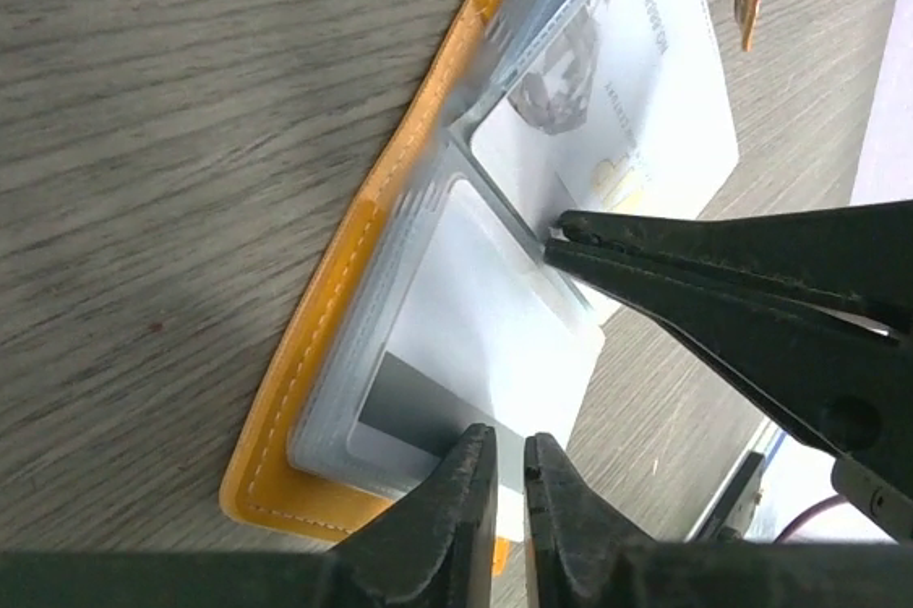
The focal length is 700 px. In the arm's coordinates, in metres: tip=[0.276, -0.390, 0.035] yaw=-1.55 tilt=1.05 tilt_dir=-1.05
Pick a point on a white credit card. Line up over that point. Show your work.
White credit card: at (604, 138)
Where the gripper would land: (503, 438)
Offset right in the picture ≈ 0.043 m
Offset up in the picture ≈ 0.056 m
Picture right, in the arm's axes = (cos(yaw), sin(yaw)) = (cos(-1.55), sin(-1.55)) = (0.021, -1.000)
Picture up, in the arm's axes = (-sin(yaw), cos(yaw)) = (1.000, 0.021)
Move = offset right × picture right + offset up × picture up = 0.043 × (0.021, -1.000) + 0.056 × (1.000, 0.021) = (0.057, -0.042) m
Goal = tip + move = (0.276, -0.390) + (0.057, -0.042) = (0.333, -0.432) m
Length of the move = √(0.057² + (-0.042)²) = 0.071 m
Lined up already (within 0.02 m)? 0.071 ≥ 0.02, so no
